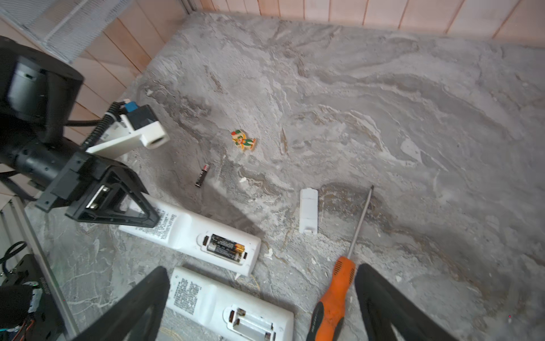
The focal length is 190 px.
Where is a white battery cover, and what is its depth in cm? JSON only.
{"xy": [308, 211], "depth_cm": 27.4}
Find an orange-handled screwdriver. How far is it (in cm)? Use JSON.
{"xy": [336, 295], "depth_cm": 21.5}
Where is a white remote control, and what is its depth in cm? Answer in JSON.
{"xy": [183, 227], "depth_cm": 25.1}
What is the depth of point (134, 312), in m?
0.069
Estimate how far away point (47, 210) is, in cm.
18.7
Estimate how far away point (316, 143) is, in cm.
31.5
